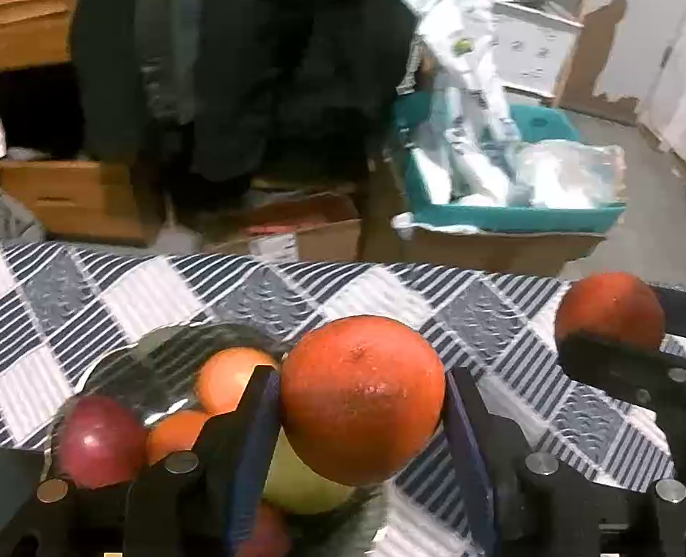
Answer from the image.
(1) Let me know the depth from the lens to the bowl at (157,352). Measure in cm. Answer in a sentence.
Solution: From where the picture was taken, the bowl at (157,352) is about 35 cm away.
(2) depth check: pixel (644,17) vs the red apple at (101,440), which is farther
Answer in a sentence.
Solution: Seen from the camera, of pixel (644,17) and the red apple at (101,440) the further one is pixel (644,17).
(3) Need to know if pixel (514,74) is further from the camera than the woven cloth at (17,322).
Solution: Yes.
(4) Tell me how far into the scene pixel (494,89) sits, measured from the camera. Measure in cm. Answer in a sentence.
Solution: Seen from the camera, pixel (494,89) lies at a depth of 65 cm.
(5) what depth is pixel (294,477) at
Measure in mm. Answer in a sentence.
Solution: The camera sees pixel (294,477) at a depth of 259 mm.
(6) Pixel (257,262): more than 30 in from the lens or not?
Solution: No.
